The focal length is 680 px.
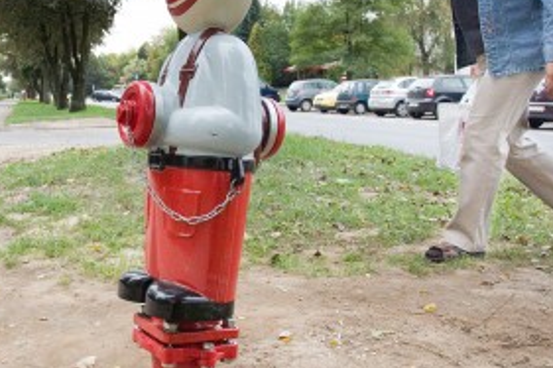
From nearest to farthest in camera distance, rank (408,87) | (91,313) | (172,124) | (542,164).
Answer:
(172,124) < (91,313) < (542,164) < (408,87)

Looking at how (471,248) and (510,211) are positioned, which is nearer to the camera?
(471,248)

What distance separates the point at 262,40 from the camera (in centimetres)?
6183

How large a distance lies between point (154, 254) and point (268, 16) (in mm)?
64345

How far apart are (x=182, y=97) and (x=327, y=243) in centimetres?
273

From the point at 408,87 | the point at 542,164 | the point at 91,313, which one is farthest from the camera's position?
the point at 408,87

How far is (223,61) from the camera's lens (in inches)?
76.5

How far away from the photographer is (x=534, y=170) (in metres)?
4.14

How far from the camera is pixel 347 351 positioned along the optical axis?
288 cm

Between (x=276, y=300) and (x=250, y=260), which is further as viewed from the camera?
(x=250, y=260)

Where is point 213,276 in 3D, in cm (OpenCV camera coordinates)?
(-19, 27, 198)

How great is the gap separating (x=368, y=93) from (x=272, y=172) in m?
20.6

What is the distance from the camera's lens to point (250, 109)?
1935 millimetres

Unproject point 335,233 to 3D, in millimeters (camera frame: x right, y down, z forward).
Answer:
(388, 330, 4791)

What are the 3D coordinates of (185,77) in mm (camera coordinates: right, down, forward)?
(-275, -321, 2013)

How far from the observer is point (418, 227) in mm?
4870

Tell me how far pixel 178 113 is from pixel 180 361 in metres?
0.70

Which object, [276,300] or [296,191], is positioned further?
[296,191]

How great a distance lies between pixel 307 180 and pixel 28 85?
202 feet

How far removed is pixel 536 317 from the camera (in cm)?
326

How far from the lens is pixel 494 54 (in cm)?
382

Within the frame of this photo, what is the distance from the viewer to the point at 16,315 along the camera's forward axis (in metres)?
3.36

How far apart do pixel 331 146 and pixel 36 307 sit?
659 cm
